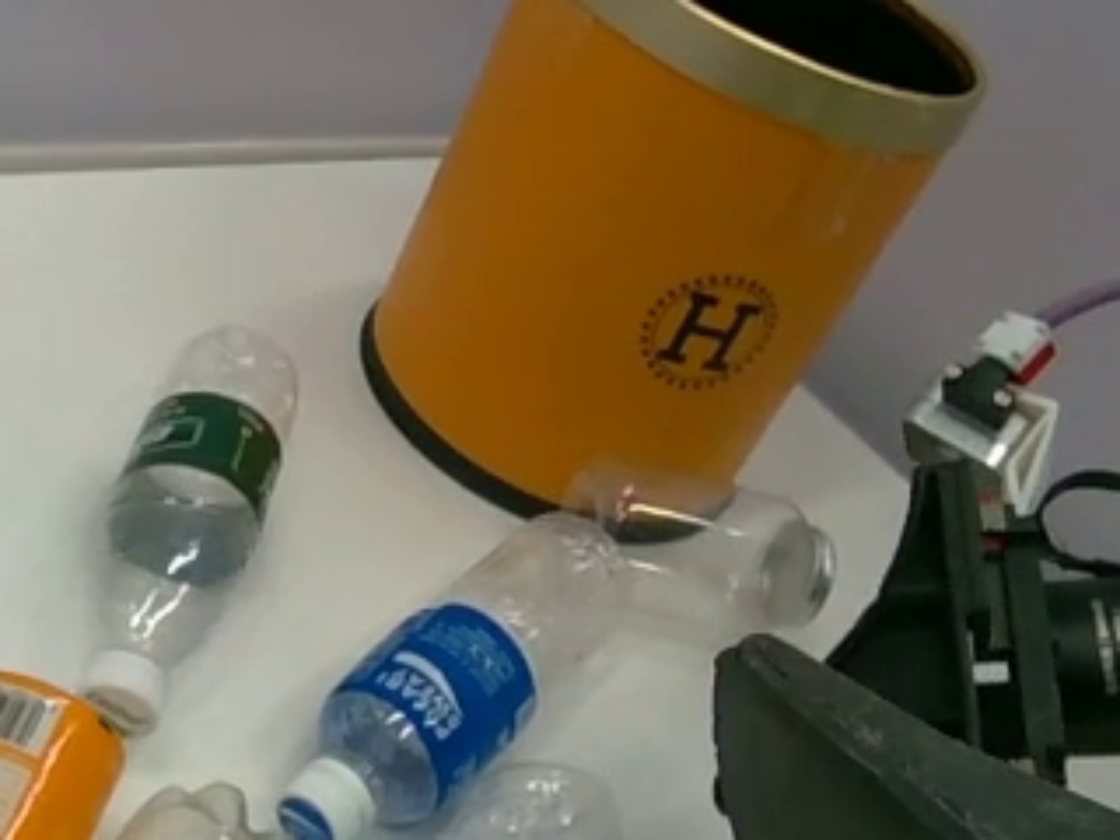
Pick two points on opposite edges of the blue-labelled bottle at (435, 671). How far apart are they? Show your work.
Physical size ≈ 6.2 cm
Endpoints: (395, 631), (509, 745)
Size in pixels = √((509 − 395)² + (745 − 631)²) = 161 px
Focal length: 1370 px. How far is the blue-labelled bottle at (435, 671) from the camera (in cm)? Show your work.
Depth = focal length × physical size ÷ size in pixels = 1370 × 6.2 ÷ 161 = 52.8 cm
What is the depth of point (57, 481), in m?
0.60
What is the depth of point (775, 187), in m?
0.59
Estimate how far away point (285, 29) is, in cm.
87.4
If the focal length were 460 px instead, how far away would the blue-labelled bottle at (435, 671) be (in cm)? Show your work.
Depth = focal length × physical size ÷ size in pixels = 460 × 6.2 ÷ 161 = 17.7 cm
